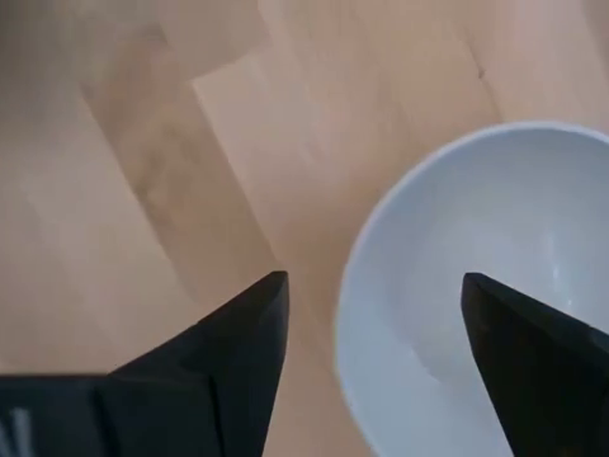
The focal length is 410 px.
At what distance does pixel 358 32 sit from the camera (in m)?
0.207

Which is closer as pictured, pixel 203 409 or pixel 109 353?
pixel 203 409

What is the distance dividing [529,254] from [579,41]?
12.3 cm

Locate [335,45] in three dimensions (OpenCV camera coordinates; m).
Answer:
(0.016, -0.094, 0.207)

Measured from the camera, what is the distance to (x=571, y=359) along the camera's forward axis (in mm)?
64

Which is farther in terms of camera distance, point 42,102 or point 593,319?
point 593,319

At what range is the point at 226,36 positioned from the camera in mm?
202

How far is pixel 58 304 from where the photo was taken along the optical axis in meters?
0.205

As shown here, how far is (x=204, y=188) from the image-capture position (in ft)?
0.680

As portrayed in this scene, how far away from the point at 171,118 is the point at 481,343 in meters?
0.173

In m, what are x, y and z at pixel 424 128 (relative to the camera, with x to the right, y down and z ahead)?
(0.064, -0.053, 0.214)

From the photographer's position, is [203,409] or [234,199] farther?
[234,199]

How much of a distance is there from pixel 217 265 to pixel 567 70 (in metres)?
0.220

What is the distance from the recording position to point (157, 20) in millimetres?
199

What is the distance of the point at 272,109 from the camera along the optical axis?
0.679 feet

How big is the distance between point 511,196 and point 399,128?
0.071 m

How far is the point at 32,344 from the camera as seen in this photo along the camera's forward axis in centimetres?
20.6
